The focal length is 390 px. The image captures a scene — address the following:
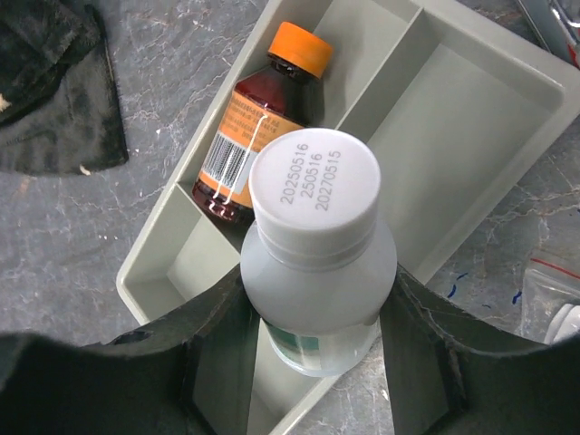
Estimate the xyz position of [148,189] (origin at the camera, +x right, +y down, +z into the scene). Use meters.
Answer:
(-0.103, -0.020, 0.296)

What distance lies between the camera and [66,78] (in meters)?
0.324

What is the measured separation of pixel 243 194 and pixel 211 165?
0.021m

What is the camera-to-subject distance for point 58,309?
1.199 ft

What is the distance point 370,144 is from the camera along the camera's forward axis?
20.0 cm

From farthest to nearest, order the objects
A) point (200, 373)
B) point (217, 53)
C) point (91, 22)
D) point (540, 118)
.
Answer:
1. point (91, 22)
2. point (217, 53)
3. point (540, 118)
4. point (200, 373)

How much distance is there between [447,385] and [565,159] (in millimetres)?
138

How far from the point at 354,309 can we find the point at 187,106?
0.216 m

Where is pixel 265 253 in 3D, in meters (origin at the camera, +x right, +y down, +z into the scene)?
(-0.006, 0.009, 0.101)

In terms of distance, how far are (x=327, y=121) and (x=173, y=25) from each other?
14.5cm

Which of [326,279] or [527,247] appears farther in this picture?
[527,247]

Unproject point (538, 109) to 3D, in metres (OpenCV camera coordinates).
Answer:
(0.105, -0.046, 0.156)

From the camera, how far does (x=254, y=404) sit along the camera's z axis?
0.236 m

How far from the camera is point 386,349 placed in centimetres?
12.2

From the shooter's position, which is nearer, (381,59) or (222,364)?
(222,364)

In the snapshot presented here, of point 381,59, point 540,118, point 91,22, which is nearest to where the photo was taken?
point 540,118

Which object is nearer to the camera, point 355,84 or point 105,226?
point 355,84

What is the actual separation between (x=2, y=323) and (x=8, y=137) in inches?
7.56

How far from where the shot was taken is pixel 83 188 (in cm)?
34.1

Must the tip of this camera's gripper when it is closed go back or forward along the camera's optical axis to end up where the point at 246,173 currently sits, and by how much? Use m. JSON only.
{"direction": "forward", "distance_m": 0.043}

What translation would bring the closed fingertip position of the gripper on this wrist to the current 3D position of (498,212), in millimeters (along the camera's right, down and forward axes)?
(82, -20, 18)

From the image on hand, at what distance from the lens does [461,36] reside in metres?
0.150

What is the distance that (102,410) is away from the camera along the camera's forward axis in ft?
0.157

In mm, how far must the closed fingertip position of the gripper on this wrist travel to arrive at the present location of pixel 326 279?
54

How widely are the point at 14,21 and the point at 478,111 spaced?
31.3 cm

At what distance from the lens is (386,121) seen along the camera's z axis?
0.196m

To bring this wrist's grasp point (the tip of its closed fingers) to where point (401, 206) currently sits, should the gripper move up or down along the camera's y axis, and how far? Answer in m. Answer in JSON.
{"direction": "up", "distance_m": 0.023}
